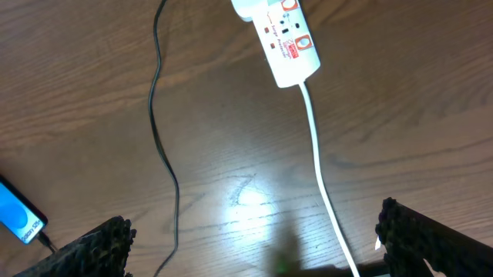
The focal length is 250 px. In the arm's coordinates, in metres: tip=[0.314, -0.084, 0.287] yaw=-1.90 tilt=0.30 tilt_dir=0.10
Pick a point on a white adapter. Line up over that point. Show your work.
White adapter: pixel (276, 15)
Going straight down, the gripper lands at: (270, 130)
Offset right in the picture ≈ 0.006 m
Offset up in the picture ≈ 0.158 m
Picture right, in the arm's axes = (cos(yaw), sin(yaw)) = (cos(-1.90), sin(-1.90)) = (-0.323, -0.946)
Picture up, in the arm's axes = (-sin(yaw), cos(yaw)) = (0.946, -0.323)
Move = offset right × picture right + offset up × picture up = 0.006 × (-0.323, -0.946) + 0.158 × (0.946, -0.323) = (0.148, -0.057) m
Goal = tip + move = (0.314, -0.084) + (0.148, -0.057) = (0.462, -0.141) m
Distance to move = √(0.148² + (-0.057)²) = 0.159 m
Lined up to begin with (within 0.02 m)? 0.159 ≥ 0.02, so no
